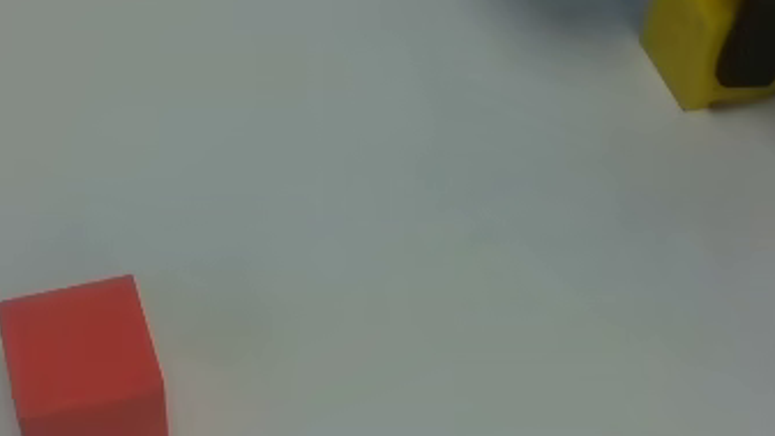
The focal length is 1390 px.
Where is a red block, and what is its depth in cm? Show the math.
Pixel: (79, 344)
Opposite edges: (15, 397), (157, 364)
Size in pixels = sqrt((157 - 15)**2 + (397 - 364)**2) = 146 px
Real size ~ 3.9 cm
Depth = focal length * real size / size in pixels = 1390 * 3.9 / 146 = 37.1 cm
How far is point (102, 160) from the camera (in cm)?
48.1
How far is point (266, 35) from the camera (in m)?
0.520
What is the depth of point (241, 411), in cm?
42.2
